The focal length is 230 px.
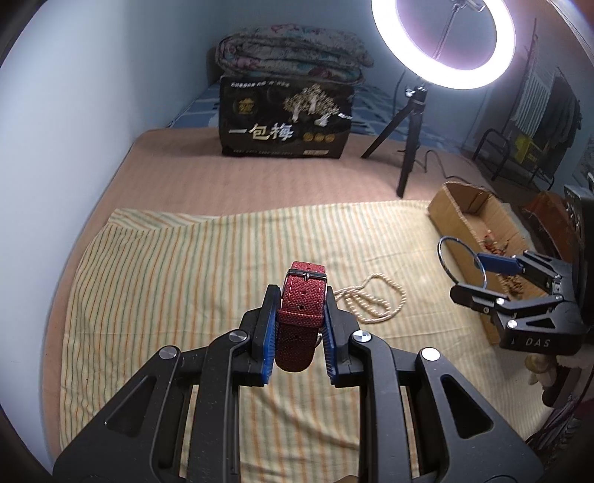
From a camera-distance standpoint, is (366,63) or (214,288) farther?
(366,63)

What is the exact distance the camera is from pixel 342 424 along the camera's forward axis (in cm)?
14.9

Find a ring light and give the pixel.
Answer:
[442, 41]

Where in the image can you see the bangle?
(444, 256)

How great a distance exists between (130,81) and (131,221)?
33.1 cm

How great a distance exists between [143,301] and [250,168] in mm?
268

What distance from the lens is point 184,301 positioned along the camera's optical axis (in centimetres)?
20.5

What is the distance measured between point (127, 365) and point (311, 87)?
1.488ft

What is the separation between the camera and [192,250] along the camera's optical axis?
0.247m

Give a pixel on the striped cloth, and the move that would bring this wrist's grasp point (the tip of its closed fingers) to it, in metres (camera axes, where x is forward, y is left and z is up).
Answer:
[167,279], offset (0.086, 0.141, -0.013)

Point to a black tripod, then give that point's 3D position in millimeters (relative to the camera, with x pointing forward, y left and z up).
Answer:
(411, 145), at (346, -201, 156)

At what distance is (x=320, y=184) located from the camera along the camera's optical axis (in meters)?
0.367

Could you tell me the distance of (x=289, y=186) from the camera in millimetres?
353

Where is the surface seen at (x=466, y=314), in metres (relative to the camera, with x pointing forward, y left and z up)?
(0.228, -0.223, -0.106)

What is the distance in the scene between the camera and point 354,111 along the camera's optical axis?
733 millimetres

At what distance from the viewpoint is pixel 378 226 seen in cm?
31.4

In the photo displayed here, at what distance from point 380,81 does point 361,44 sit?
662 mm

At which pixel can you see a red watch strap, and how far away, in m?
(303, 301), 0.097 m

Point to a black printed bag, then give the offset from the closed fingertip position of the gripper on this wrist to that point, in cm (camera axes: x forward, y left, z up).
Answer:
(286, 119), offset (23.2, 1.9, 23.5)

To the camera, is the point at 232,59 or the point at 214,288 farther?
the point at 232,59

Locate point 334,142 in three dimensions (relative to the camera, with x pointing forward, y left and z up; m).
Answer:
(0.398, -0.068, 0.171)

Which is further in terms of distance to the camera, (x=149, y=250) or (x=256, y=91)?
(x=256, y=91)

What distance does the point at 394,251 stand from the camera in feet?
0.941
